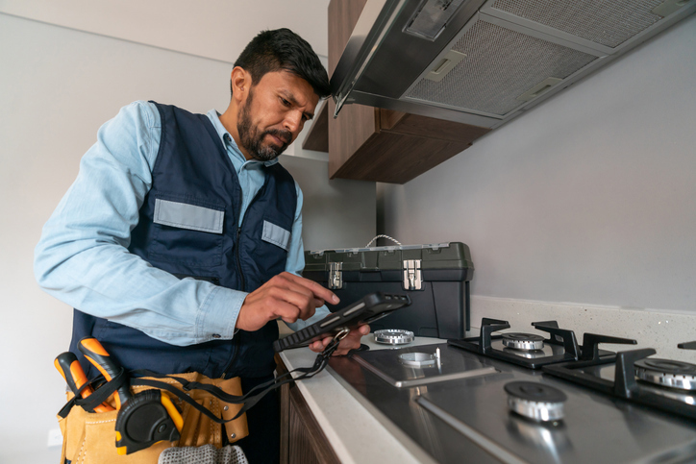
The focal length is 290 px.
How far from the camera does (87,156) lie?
2.02 ft

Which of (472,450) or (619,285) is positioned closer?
(472,450)

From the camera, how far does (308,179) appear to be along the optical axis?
1.47m

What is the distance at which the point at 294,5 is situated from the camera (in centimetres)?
208

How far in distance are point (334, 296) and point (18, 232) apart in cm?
181

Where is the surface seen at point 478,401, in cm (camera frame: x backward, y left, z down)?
(-37, -16, 21)

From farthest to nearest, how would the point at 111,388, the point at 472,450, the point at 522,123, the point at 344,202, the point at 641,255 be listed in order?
the point at 344,202, the point at 522,123, the point at 641,255, the point at 111,388, the point at 472,450

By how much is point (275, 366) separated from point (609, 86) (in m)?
1.15

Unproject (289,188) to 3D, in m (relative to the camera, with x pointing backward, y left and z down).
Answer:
(-1.05, 0.21, -0.16)

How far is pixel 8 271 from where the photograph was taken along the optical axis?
140cm

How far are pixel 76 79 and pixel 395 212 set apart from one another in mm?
1915

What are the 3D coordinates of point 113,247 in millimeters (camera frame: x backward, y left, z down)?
(-553, 446, 29)

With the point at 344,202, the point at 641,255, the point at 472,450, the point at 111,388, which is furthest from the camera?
the point at 344,202

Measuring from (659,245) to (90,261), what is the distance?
3.54ft

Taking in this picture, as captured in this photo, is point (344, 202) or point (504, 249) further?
point (344, 202)

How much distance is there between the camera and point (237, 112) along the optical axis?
3.01ft

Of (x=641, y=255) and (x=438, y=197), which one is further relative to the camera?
(x=438, y=197)

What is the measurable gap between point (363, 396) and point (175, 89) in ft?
6.90

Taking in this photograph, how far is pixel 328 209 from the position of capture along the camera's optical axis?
1495 millimetres

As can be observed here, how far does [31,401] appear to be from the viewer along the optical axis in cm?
138

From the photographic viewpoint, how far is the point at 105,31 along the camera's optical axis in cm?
168

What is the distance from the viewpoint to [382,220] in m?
1.84

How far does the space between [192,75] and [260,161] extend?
143 cm
